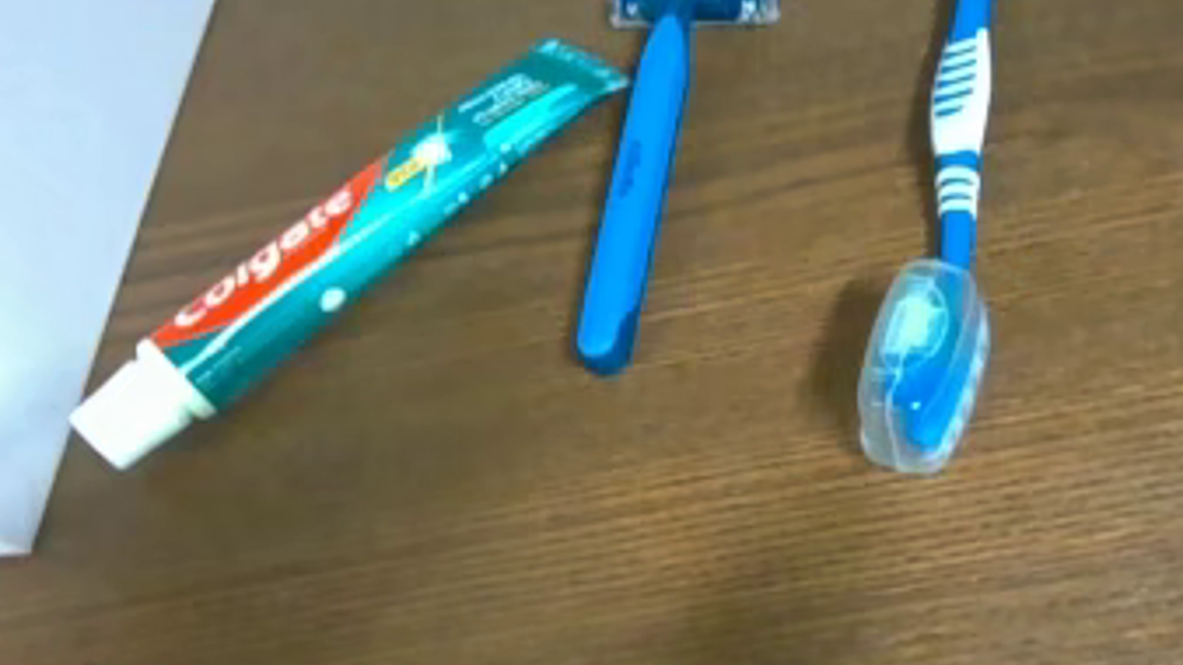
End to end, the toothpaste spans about 14.2cm.
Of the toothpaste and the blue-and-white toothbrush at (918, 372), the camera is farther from the toothpaste.
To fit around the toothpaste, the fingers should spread 2.2cm.
